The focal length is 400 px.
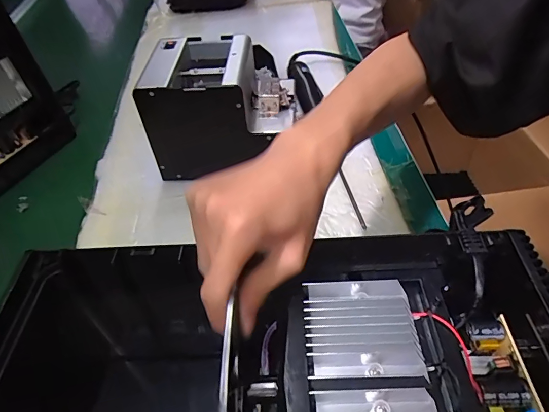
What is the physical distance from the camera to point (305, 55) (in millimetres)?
701

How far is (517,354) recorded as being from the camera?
0.257 meters

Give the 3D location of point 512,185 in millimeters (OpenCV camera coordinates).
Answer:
(779, -67, 1338)

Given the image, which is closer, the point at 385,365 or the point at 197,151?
the point at 385,365

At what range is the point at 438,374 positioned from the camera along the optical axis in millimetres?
255

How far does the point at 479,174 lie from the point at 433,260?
118.6cm

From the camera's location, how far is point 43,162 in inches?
25.33

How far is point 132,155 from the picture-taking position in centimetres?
58.0

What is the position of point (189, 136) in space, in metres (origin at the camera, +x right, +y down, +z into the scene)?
(-0.106, -0.087, 0.494)

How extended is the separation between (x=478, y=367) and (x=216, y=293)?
0.188 metres

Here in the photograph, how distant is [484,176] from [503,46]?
1173mm

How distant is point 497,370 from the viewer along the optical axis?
255mm

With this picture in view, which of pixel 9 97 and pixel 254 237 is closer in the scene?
pixel 254 237

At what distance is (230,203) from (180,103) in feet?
0.892

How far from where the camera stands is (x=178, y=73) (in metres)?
0.486

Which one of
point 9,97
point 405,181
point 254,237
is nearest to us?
point 254,237

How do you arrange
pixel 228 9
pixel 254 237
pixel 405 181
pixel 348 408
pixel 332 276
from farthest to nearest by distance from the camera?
1. pixel 228 9
2. pixel 405 181
3. pixel 332 276
4. pixel 348 408
5. pixel 254 237

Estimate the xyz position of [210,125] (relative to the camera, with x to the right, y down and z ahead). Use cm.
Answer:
(-7.8, -9.7, 48.0)

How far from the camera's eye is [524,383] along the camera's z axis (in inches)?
9.77

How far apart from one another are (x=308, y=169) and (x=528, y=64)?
191mm

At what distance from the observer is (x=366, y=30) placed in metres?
1.240

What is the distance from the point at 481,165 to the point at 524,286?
1.150 metres
